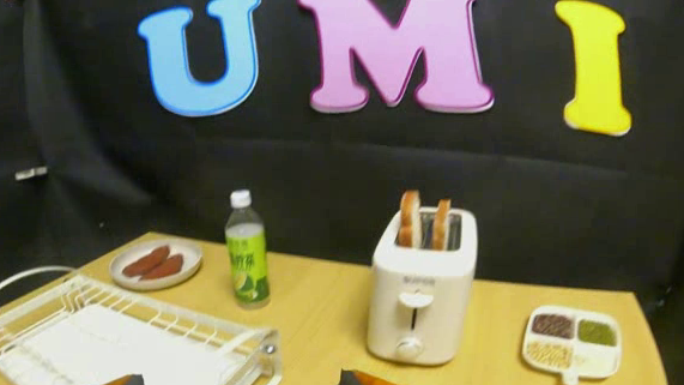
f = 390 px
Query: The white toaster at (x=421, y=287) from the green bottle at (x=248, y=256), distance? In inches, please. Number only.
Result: 10.8
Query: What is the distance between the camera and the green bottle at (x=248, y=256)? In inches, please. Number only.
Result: 22.5
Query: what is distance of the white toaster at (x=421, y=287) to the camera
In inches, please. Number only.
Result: 16.9
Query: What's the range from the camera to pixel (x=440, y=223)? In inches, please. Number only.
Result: 19.2
